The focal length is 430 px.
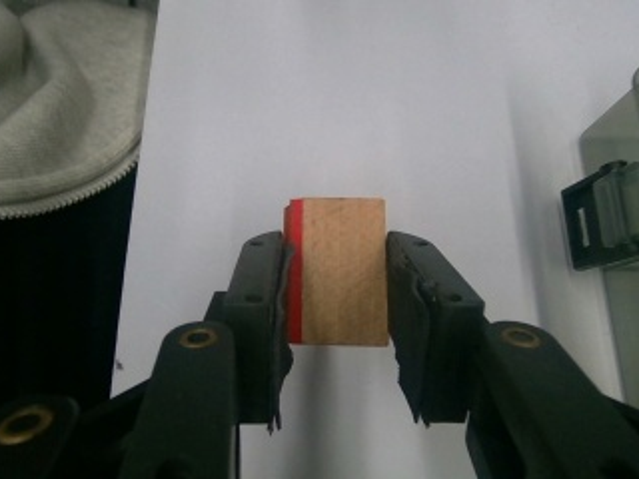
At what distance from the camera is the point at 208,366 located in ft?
0.201

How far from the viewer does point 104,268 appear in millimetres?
187

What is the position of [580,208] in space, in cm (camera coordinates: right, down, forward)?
(8.0, -1.0, 13.7)

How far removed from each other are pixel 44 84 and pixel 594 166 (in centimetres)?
24.7

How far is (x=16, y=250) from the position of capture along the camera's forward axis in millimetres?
164

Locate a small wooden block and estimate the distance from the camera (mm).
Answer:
[336, 272], 87 mm

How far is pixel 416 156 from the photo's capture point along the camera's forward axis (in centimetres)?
15.5

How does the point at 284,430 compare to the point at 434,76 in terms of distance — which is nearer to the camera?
the point at 284,430

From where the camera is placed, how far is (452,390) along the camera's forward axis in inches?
3.01

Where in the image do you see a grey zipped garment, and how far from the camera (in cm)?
[4, 110], 18.4 cm

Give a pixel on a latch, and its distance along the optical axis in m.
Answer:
(614, 214), 0.124 m

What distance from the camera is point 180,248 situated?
0.145 meters

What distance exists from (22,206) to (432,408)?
157 millimetres

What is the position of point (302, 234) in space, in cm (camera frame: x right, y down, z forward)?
(-0.4, -0.1, 8.8)

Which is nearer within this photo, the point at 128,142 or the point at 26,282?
the point at 26,282

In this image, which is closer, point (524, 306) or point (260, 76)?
point (524, 306)

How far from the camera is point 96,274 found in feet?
0.603

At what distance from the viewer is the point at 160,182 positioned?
0.151 metres

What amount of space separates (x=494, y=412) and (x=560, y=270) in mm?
94

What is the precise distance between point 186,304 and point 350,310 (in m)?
0.073
